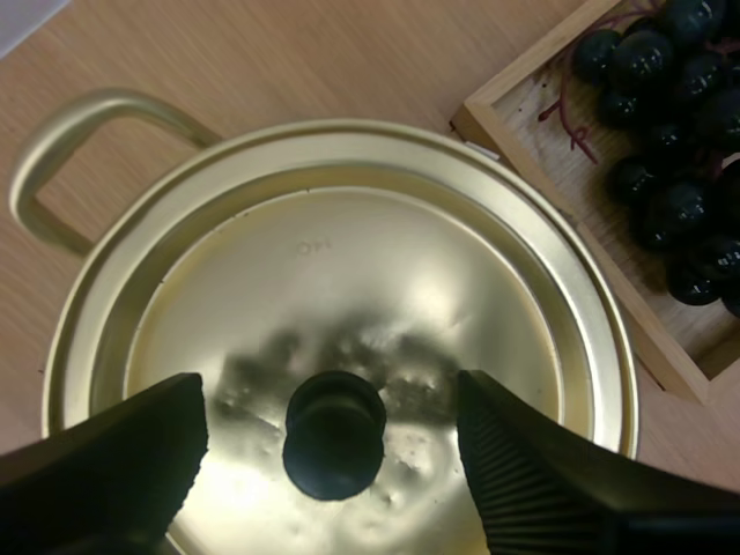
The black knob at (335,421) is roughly 21 mm across.
